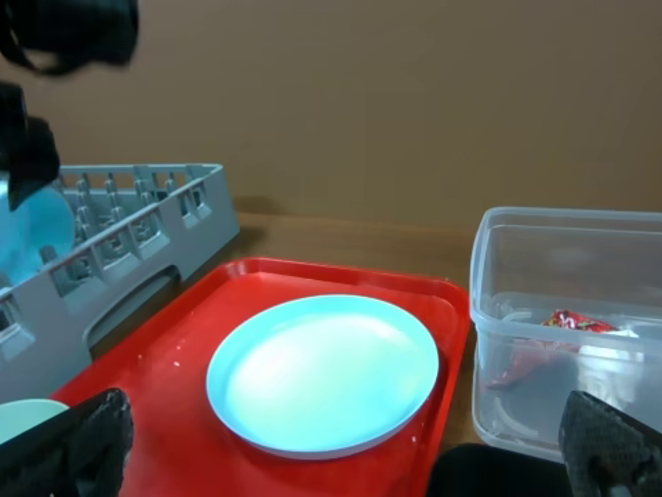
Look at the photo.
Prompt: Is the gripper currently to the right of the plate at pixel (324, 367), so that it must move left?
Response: yes

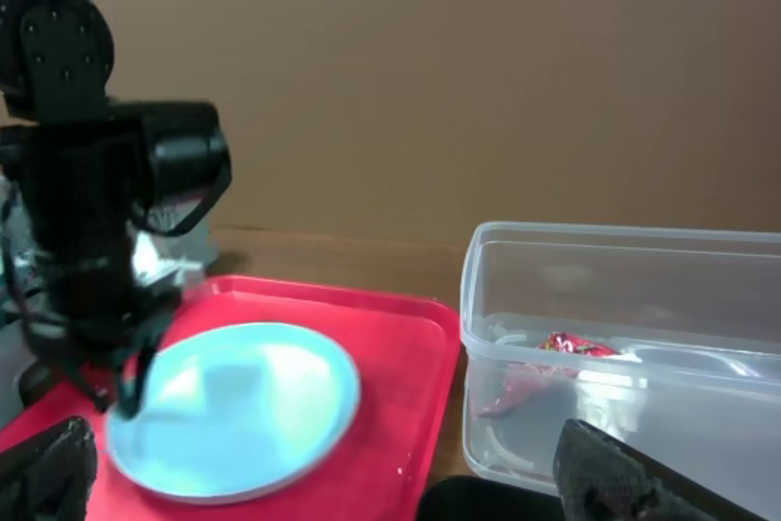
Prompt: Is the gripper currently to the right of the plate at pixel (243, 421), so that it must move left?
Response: yes

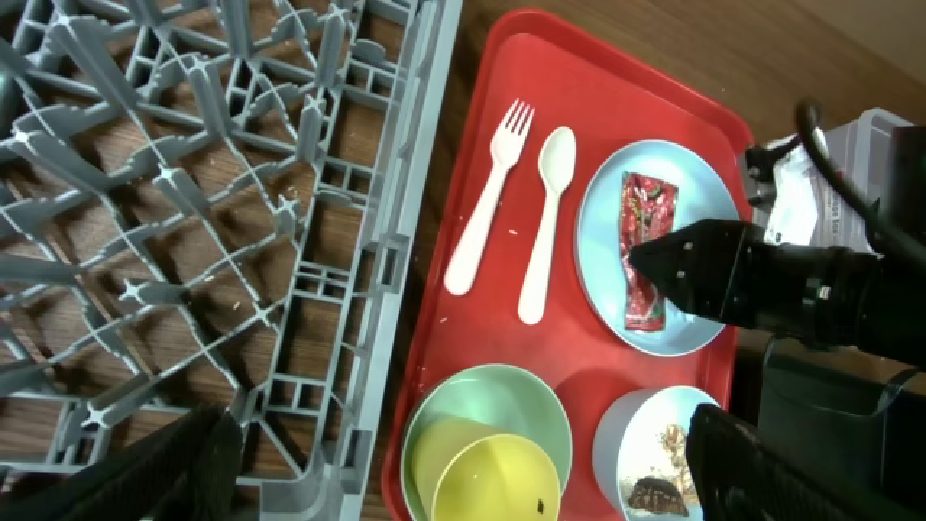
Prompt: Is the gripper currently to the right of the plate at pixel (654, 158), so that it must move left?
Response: no

